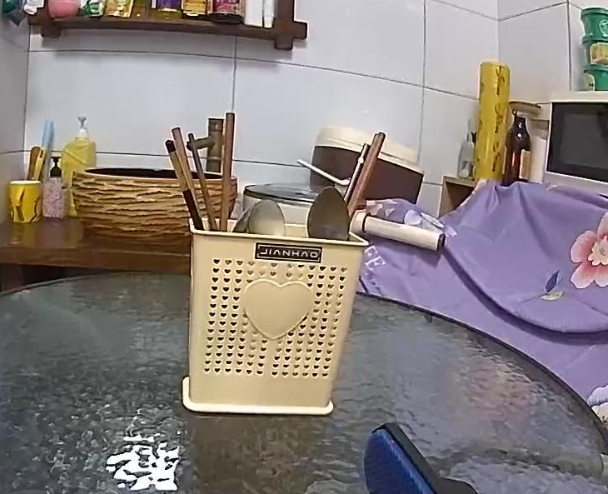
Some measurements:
[request] Depth to the surface at (170, 120), please.
[reply] 139 centimeters
[request] What's the depth of the surface at (515, 86) in this frame?
[reply] 153 centimeters
[request] I'd like the distance from the camera to the surface at (251, 307).
[reply] 41 centimeters
[request] the depth at the surface at (448, 178)?
[reply] 161 centimeters
[request] Give an estimate of the distance between the surface at (251, 307) and the surface at (515, 86).
[reply] 147 centimeters
[request] Of the surface at (495, 7) and the surface at (163, 242), which lies nearer to the camera?
[reply] The surface at (163, 242)
